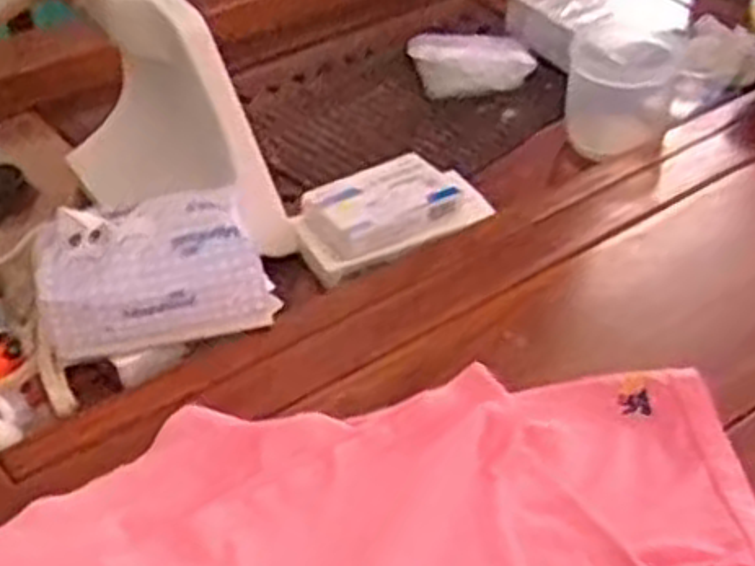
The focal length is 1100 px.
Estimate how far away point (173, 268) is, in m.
0.677
